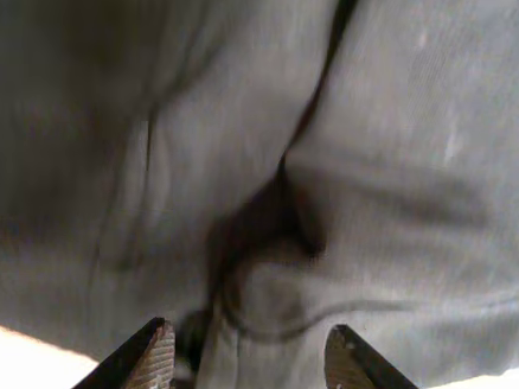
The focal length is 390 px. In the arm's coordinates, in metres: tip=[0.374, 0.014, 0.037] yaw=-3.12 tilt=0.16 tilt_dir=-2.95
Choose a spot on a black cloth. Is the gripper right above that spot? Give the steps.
Black cloth: at (263, 284)
Going straight down, the gripper lands at: (231, 254)
Offset right in the picture ≈ 0.011 m
Offset up in the picture ≈ -0.010 m
Picture right, in the arm's axes = (cos(yaw), sin(yaw)) = (cos(-3.12), sin(-3.12)) = (-1.000, -0.022)
Picture up, in the arm's axes = (-sin(yaw), cos(yaw)) = (0.022, -1.000)
Move = offset right × picture right + offset up × picture up = 0.011 × (-1.000, -0.022) + (-0.010) × (0.022, -1.000) = (-0.011, 0.010) m
Goal = tip + move = (0.374, 0.014) + (-0.011, 0.010) = (0.363, 0.024) m
Length of the move = √((-0.011)² + 0.010²) = 0.015 m
Lined up (within 0.02 m)? 0.015 < 0.02, so yes
